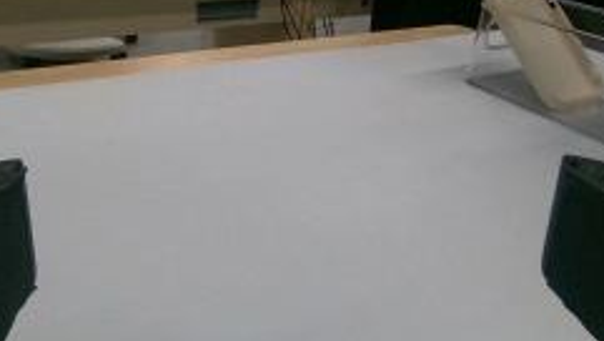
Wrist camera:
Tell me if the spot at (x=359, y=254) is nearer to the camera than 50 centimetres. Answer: Yes
